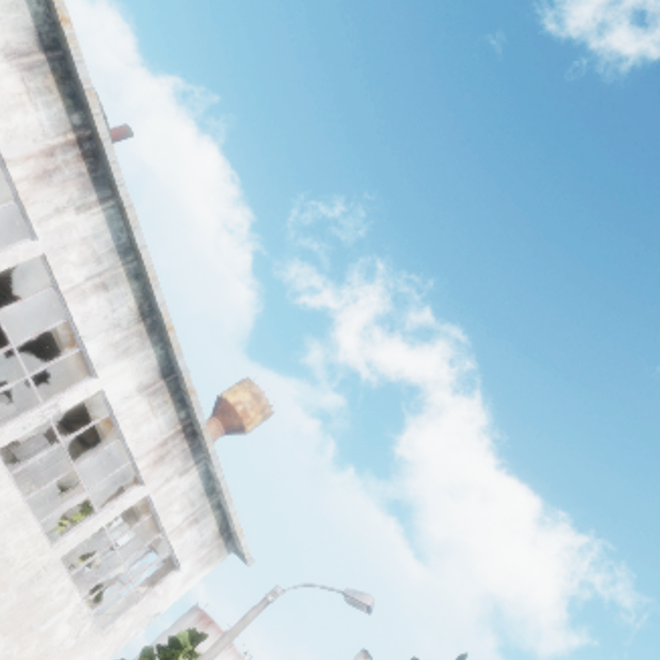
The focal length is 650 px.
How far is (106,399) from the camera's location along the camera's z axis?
18.7 meters

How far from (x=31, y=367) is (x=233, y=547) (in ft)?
51.1

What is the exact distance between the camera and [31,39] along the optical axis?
13.8m

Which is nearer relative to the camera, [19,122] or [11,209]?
[19,122]

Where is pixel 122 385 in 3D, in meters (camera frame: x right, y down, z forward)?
(-5.30, 1.28, 18.64)

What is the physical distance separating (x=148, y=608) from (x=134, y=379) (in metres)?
8.19

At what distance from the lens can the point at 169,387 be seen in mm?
19677

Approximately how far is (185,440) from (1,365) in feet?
52.0

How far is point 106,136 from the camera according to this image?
1517cm

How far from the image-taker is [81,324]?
17153 mm

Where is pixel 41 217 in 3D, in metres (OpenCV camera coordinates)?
(-6.26, -2.66, 15.46)

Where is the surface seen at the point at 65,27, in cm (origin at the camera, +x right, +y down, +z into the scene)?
(-532, -633, 1372)

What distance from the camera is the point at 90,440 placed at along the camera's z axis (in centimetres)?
2970

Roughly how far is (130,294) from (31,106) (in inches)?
203

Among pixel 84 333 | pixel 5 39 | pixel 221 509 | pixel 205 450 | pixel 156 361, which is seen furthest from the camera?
pixel 221 509

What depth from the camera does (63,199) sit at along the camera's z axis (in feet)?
51.2

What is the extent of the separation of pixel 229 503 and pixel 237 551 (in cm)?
294

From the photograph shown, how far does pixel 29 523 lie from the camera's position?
18.4 m

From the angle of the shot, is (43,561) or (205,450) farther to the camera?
(205,450)

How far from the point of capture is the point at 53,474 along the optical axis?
38152 millimetres

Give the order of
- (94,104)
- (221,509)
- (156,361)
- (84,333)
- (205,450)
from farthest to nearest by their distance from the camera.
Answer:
(221,509) → (205,450) → (156,361) → (84,333) → (94,104)

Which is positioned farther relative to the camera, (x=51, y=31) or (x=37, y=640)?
(x=37, y=640)

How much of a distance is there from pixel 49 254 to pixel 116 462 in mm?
9445
